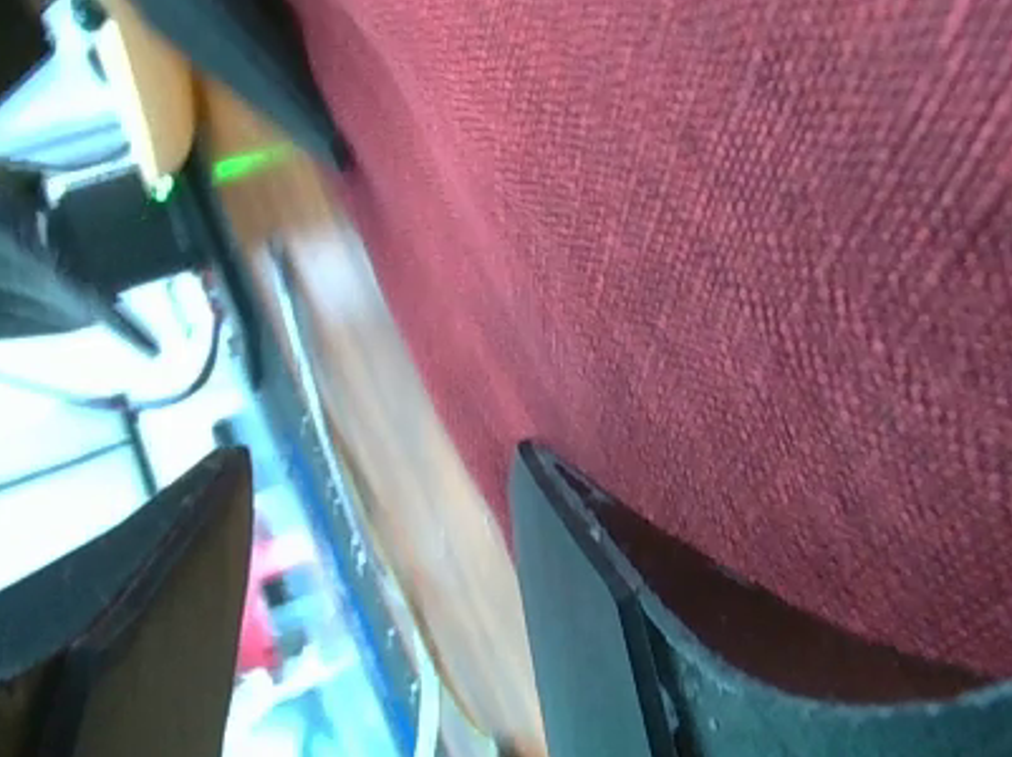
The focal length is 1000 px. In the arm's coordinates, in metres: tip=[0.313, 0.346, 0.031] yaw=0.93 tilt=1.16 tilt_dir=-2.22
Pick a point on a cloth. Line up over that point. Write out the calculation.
Cloth: at (745, 44)
Going straight down, the gripper lands at: (516, 409)
Gap right in the image ≈ 0.027 m
Gap up in the image ≈ 0.084 m
Image right, in the arm's axes = (cos(yaw), sin(yaw)) = (cos(0.93), sin(0.93)) = (0.598, 0.802)
Image up, in the arm's axes = (-sin(yaw), cos(yaw)) = (-0.802, 0.598)
Move = gap right × image right + gap up × image up = 0.027 × (0.598, 0.802) + 0.084 × (-0.802, 0.598) = (-0.051, 0.072) m
New position = tip + move = (0.313, 0.346) + (-0.051, 0.072) = (0.262, 0.418) m
Distance to move = √((-0.051)² + 0.072²) = 0.088 m
Lined up before moving (within 0.02 m)? 0.088 ≥ 0.02, so no
